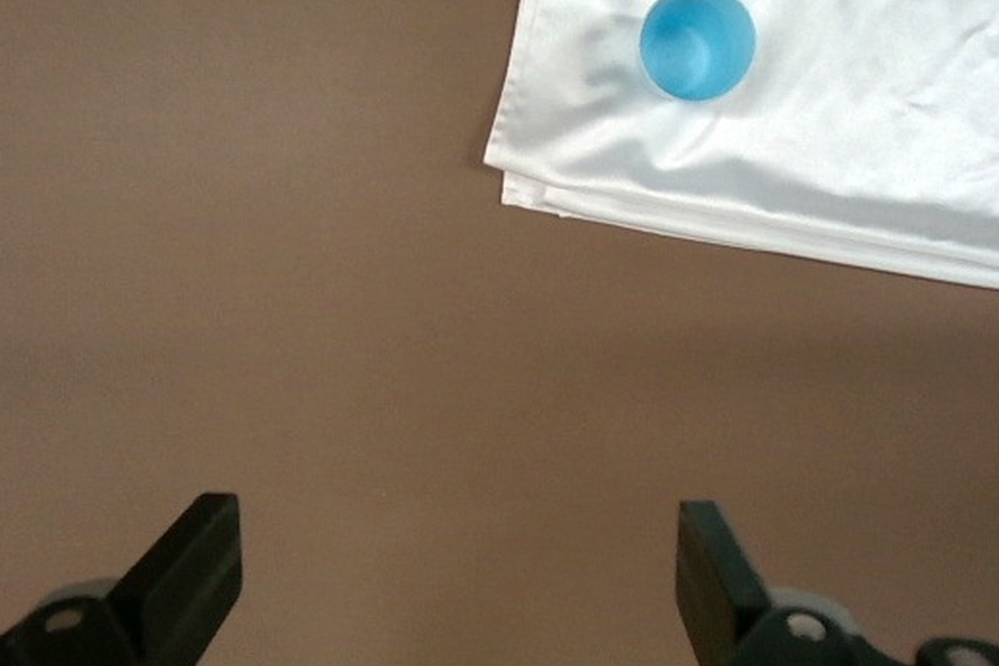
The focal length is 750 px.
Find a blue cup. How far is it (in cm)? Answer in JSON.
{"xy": [697, 41], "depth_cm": 48.7}
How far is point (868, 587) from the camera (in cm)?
60.9
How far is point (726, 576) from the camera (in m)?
0.121
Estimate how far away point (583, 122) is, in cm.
56.4
